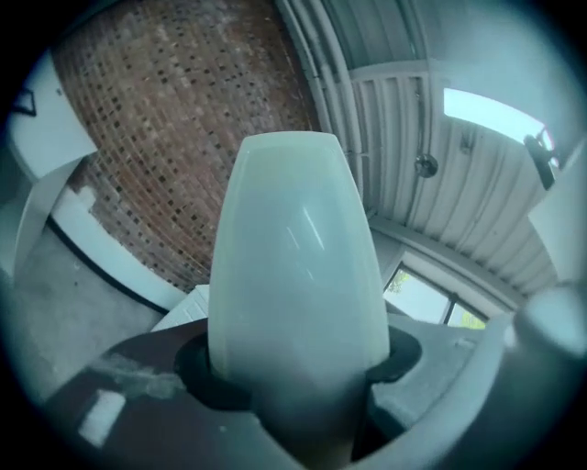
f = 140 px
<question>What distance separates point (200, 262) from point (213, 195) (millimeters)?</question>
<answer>606</answer>
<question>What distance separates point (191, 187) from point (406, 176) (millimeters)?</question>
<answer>2051</answer>
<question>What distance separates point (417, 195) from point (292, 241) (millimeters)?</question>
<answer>1880</answer>
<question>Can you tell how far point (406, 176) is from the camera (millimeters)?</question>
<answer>1232</answer>
